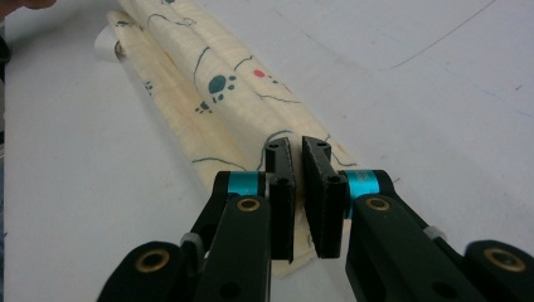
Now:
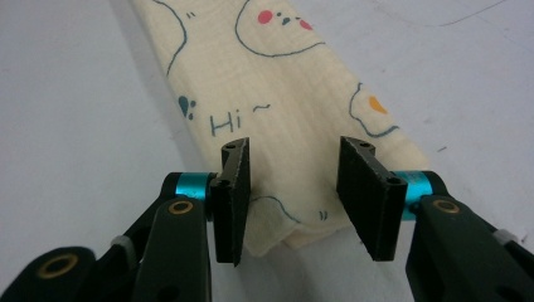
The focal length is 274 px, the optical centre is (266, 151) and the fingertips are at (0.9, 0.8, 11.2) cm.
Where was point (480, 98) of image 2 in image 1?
[427, 130]
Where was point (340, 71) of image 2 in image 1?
[310, 122]
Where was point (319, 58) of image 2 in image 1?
[294, 112]
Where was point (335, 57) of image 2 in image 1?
[306, 111]
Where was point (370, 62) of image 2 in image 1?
[333, 110]
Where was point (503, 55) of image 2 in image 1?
[446, 88]
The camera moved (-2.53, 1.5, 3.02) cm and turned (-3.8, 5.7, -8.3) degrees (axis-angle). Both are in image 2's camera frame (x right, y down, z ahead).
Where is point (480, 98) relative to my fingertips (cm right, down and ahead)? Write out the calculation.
Same point in image 1: (427, 130)
Lens distortion: small
Without the rotation = (427, 130) rotated by (3.8, -5.7, 8.3) degrees = (395, 134)
Parallax in x = 395 - 480 = -85 px
Pixels from centre = 395 - 266 = 129 px
Depth = (focal length * move right - pixels from centre * move ahead) / parallax = (274 * (-2.53) - 129 * 3.02) / (-85) = (-693.22 - 389.58) / (-85) = -1082.8 / (-85) = 12.7 cm
Right of the camera = (x - centre x) * depth / focal length = (480 - 266) * 12.7 / 274 = 9.9 cm
Down from the camera = (y - centre y) * depth / focal length = (98 - 151) * 12.7 / 274 = -2.5 cm
Offset = (right, down, depth) - fingertips = (9.9, -2.5, 12.7) - (0.9, 0.8, 11.2) = (9.0, -3.3, 1.5) cm
Between the fingers? no
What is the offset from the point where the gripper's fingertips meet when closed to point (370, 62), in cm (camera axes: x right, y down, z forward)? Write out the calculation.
Same point in image 1: (333, 110)
Lens distortion: small
Without the rotation = (333, 110) rotated by (3.8, -5.7, 8.3) degrees = (312, 100)
Parallax in x = 312 - 370 = -58 px
Pixels from centre = 312 - 266 = 46 px
Depth = (focal length * move right - pixels from centre * move ahead) / parallax = (274 * (-2.53) - 46 * 3.02) / (-58) = (-693.22 - 138.92) / (-58) = -832.14 / (-58) = 14.3 cm
Right of the camera = (x - centre x) * depth / focal length = (370 - 266) * 14.3 / 274 = 5.4 cm
Down from the camera = (y - centre y) * depth / focal length = (62 - 151) * 14.3 / 274 = -4.6 cm
Offset = (right, down, depth) - fingertips = (5.4, -4.6, 14.3) - (0.9, 0.8, 11.2) = (4.5, -5.4, 3.1) cm
Between the fingers? no
